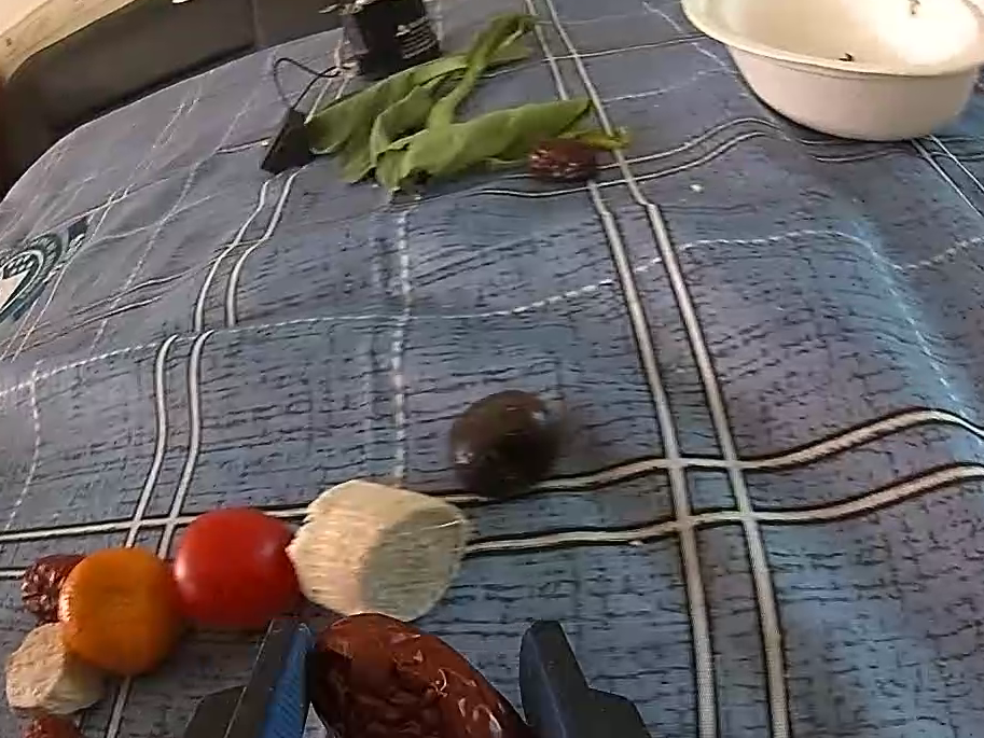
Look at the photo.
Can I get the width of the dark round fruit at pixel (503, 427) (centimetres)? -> 2.8 centimetres.
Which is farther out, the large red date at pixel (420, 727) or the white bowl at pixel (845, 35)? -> The white bowl.
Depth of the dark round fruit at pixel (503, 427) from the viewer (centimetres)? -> 15.0 centimetres.
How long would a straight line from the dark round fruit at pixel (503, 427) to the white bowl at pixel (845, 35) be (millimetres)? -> 283 millimetres.
